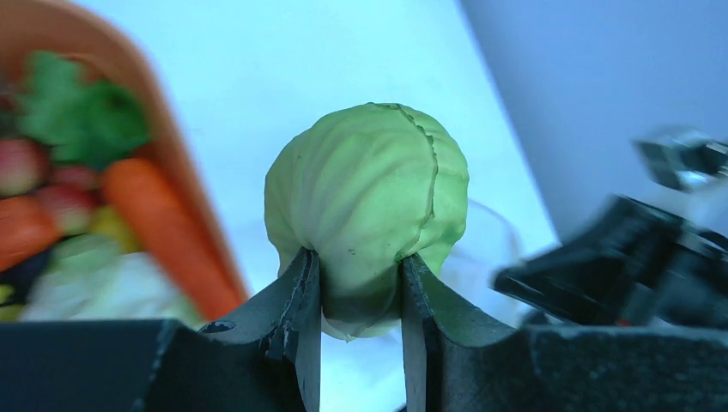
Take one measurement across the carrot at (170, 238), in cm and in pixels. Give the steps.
True span: about 3.5 cm
Edges: (151, 254), (193, 220)
Span in the image = sqrt((193 - 151)^2 + (254 - 220)^2) = 54 px
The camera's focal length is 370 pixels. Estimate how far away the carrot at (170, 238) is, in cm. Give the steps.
Distance from the camera = focal length * true span / span in the image = 370 * 3.5 / 54 = 24.0 cm
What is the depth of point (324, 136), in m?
0.123
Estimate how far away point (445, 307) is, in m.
0.079
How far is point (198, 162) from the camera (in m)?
0.422
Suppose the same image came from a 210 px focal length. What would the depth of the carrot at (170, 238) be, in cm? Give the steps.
Distance from the camera = focal length * true span / span in the image = 210 * 3.5 / 54 = 13.6 cm
